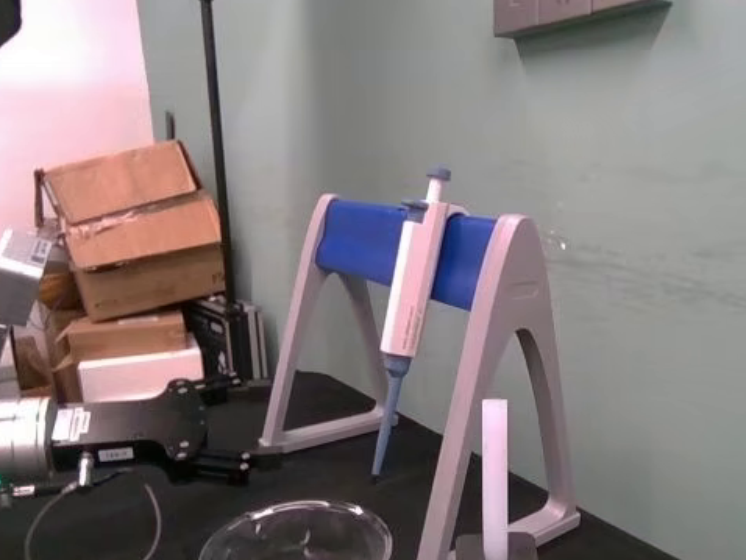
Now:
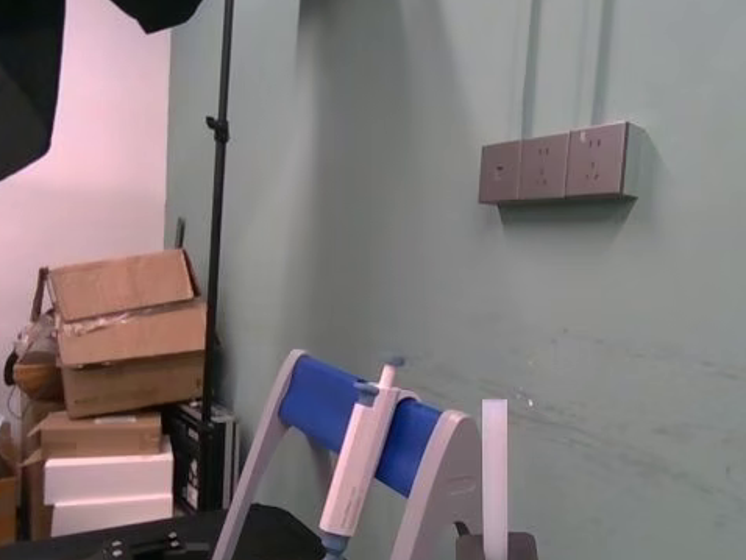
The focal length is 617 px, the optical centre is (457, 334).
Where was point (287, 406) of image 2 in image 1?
[324, 252]
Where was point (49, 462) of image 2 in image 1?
[80, 364]
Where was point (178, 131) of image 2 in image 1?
[150, 14]
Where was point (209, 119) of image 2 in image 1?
out of view
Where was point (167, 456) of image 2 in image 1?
[194, 350]
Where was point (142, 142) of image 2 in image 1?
[114, 31]
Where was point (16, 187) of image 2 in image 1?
out of view
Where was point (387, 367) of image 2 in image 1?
[434, 181]
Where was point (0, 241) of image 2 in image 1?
out of view
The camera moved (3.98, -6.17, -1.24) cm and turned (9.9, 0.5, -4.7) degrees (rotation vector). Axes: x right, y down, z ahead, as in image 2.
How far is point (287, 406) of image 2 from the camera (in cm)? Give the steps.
Same point in image 1: (324, 252)
Lens distortion: small
Corrected for the turn = (324, 252) rotated by (-9.9, -0.5, 4.7) degrees = (322, 348)
Disparity in y = 348 - 406 = -58 px
Pixels from centre = 348 - 334 = 14 px
Depth = (focal length · move down - pixels from centre · move ahead) / disparity = (617 · (-6.17) - 14 · (-1.24)) / (-58) = (-3806.89 - (-17.36)) / (-58) = -3789.53 / (-58) = 65.3 cm
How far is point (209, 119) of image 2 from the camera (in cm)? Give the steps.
Same point in image 1: out of view, so can't triangulate
Depth by eye ≈ 112.0 cm
